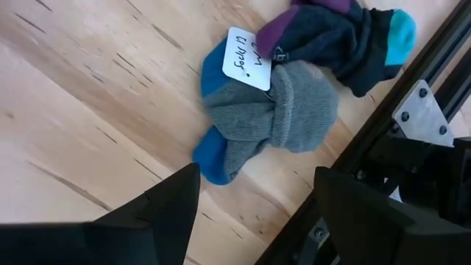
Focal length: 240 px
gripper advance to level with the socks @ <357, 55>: 0.096 meters.
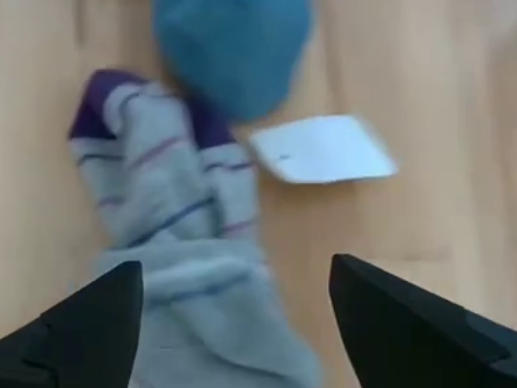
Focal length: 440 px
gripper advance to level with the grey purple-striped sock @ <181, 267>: 0.007 meters.
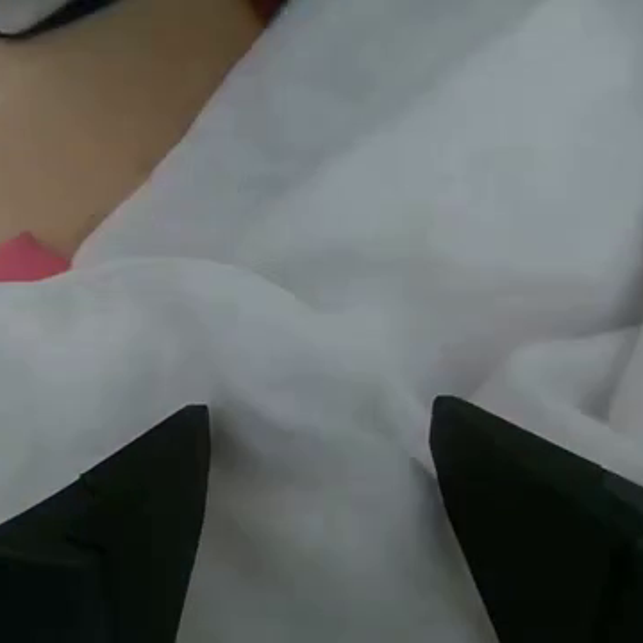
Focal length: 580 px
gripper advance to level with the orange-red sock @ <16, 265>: 0.070 meters.
